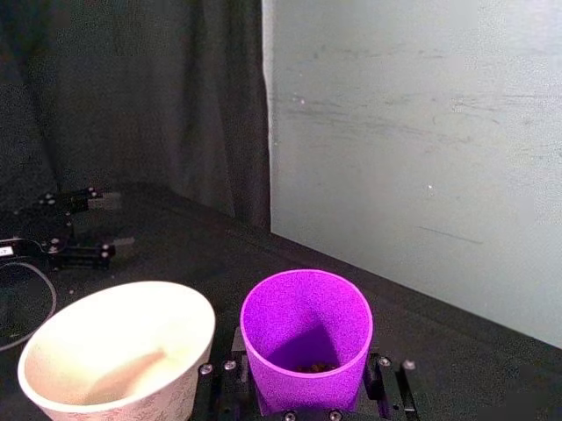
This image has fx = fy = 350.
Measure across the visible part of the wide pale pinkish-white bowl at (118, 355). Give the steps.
Physical size ≈ 13.0 cm
Opposite edges: (23, 350), (209, 350)
Apparent size = 209 - 23 = 186 px
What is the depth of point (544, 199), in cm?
56.4
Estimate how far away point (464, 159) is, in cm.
62.6
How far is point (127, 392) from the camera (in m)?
0.284
